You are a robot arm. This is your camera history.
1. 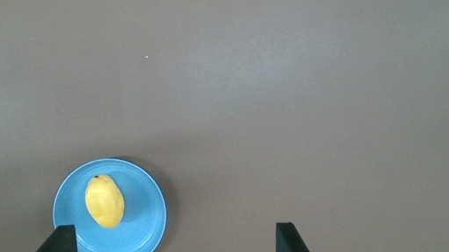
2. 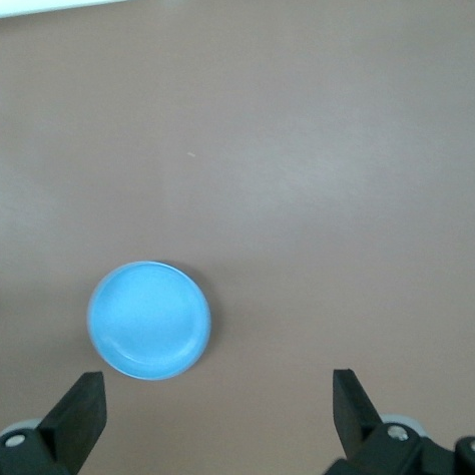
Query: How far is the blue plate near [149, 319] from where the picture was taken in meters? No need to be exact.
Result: 0.66 metres.
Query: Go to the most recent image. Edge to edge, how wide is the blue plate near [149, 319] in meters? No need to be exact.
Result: 0.21 metres.
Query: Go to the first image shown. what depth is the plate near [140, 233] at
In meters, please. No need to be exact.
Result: 0.61 metres.
